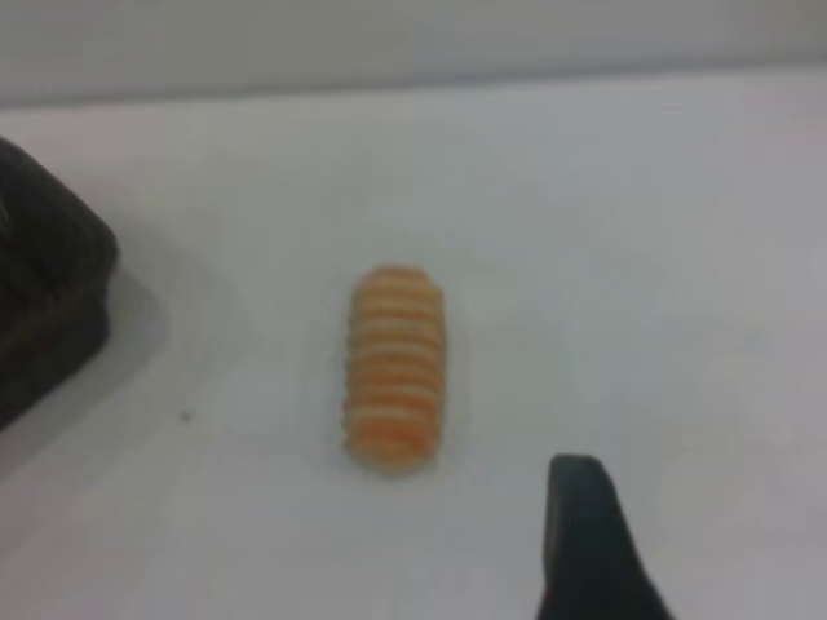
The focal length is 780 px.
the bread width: 6.2cm
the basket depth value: 47.8cm
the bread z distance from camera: 46.8cm
